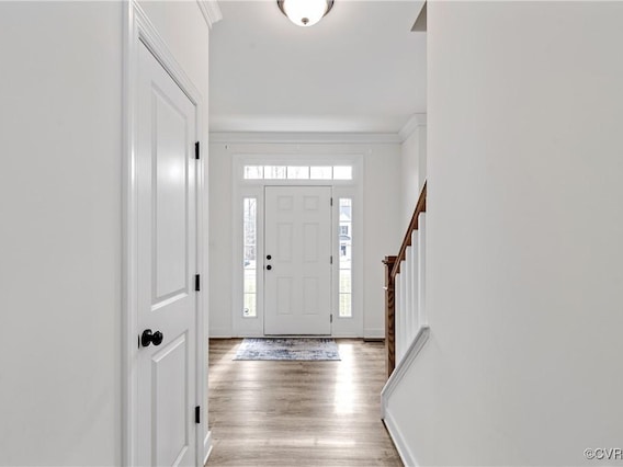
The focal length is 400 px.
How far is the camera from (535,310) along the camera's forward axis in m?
1.00

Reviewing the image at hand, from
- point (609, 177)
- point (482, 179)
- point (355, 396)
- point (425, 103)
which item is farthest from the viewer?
point (425, 103)

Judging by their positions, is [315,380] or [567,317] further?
[315,380]

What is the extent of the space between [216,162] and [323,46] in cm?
263

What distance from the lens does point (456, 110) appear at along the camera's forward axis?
1530mm

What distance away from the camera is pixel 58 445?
928mm

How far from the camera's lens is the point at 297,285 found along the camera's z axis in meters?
5.11

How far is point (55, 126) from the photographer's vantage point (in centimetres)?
90

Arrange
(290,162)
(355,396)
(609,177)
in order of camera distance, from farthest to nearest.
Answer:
(290,162) → (355,396) → (609,177)

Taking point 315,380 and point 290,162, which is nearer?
point 315,380

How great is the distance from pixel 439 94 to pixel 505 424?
4.18 ft

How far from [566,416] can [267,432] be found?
2053 millimetres

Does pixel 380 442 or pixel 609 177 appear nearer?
pixel 609 177

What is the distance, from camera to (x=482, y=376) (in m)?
1.29

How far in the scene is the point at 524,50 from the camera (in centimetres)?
106

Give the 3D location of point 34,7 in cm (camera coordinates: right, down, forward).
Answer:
(-58, -48, 83)

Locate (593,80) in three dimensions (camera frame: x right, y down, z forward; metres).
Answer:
(0.56, -0.30, 0.81)

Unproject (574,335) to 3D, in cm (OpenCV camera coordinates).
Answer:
(56, 22, 87)

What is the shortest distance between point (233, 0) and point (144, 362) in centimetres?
195

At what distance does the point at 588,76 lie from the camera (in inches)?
32.5

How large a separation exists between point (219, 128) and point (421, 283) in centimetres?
357

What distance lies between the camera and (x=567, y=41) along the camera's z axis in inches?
35.2

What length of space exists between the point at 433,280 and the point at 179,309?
3.75ft
